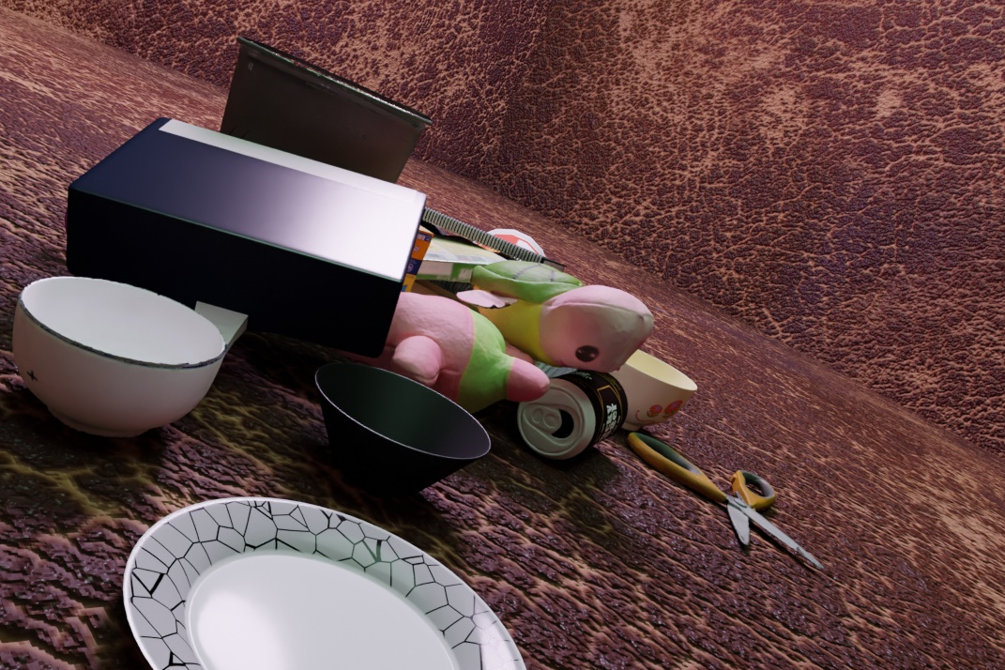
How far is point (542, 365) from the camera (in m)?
0.952
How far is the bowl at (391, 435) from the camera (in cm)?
56.9
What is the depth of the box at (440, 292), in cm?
91.2
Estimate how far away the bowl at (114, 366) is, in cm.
49.2
